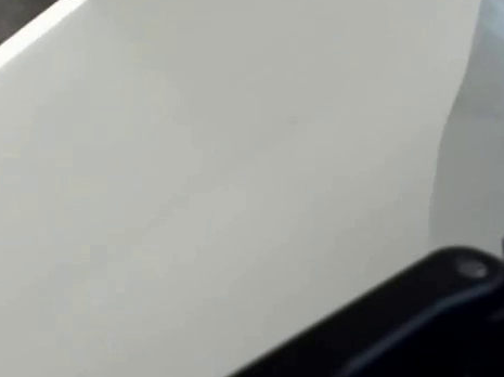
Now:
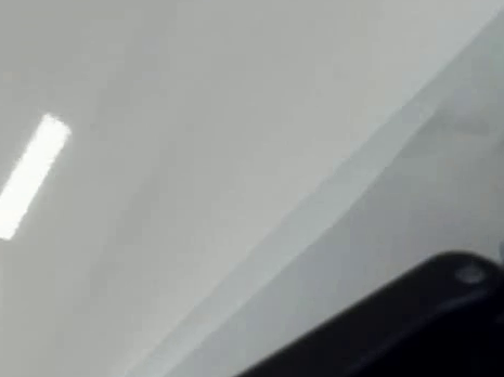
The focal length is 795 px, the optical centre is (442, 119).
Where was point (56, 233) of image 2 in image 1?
[450, 57]
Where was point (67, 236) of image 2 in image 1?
[457, 61]
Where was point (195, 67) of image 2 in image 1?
out of view
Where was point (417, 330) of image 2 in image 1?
on the gripper
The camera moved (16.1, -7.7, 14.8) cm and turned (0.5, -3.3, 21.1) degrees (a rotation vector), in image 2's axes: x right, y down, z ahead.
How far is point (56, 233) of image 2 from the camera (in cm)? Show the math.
In image 1: (450, 57)
Lens distortion: small
Corrected for the turn = (450, 57) rotated by (-0.5, 3.3, -21.1) degrees = (473, 57)
Parallax in x = 473 - 56 = 417 px
Pixels from centre = 473 - 442 = 31 px
Depth = (focal length * move right - pixels from centre * move ahead) / parallax = (795 * 16.1 - 31 * 14.8) / 417 = (12799.5 - 458.8) / 417 = 12340.7 / 417 = 29.6 cm
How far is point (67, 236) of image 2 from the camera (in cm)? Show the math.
In image 1: (457, 61)
Lens distortion: small
Corrected for the turn = (457, 61) rotated by (-0.5, 3.3, -21.1) degrees = (481, 58)
Parallax in x = 481 - 67 = 414 px
Pixels from centre = 481 - 442 = 39 px
Depth = (focal length * move right - pixels from centre * move ahead) / parallax = (795 * 16.1 - 39 * 14.8) / 414 = (12799.5 - 577.2) / 414 = 12222.3 / 414 = 29.5 cm
